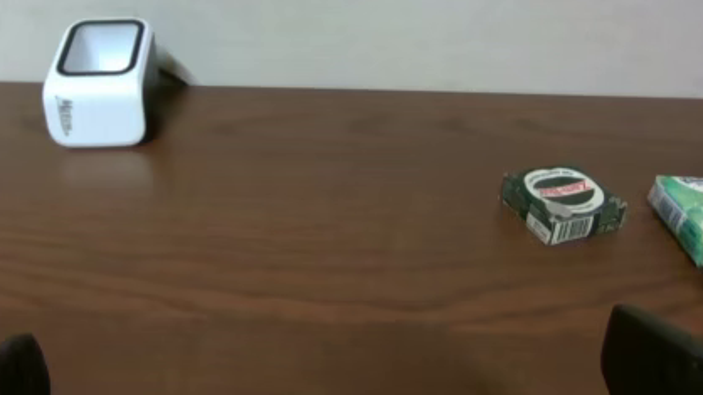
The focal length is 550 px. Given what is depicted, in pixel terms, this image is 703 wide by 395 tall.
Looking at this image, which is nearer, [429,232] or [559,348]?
[559,348]

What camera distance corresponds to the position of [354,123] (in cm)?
53.9

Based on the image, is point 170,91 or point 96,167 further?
point 170,91

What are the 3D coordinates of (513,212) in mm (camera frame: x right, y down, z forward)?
(122, 11, 425)

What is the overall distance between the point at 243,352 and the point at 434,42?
0.394 m

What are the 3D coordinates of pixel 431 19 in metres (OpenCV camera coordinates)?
(0.081, -0.183, 0.558)

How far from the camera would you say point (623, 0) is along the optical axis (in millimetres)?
554

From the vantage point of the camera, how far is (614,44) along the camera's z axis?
22.80 inches

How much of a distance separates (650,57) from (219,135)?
0.454 meters

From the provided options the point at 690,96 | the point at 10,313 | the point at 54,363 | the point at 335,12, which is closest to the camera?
the point at 54,363

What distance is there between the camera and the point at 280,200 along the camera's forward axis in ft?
1.394

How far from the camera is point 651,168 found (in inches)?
19.22

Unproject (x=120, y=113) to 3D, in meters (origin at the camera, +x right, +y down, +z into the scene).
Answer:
(-0.201, -0.073, 0.457)

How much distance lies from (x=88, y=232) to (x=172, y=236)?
62 millimetres

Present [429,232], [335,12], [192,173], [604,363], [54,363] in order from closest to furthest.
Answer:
1. [604,363]
2. [54,363]
3. [429,232]
4. [192,173]
5. [335,12]

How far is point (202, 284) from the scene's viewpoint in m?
0.345

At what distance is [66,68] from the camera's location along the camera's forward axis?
460 millimetres

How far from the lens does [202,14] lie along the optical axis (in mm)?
552

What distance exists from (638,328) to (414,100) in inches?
20.32

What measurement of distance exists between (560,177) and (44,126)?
1.537ft

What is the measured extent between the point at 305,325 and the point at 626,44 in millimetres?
467

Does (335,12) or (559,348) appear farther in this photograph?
(335,12)

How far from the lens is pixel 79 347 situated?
0.985ft
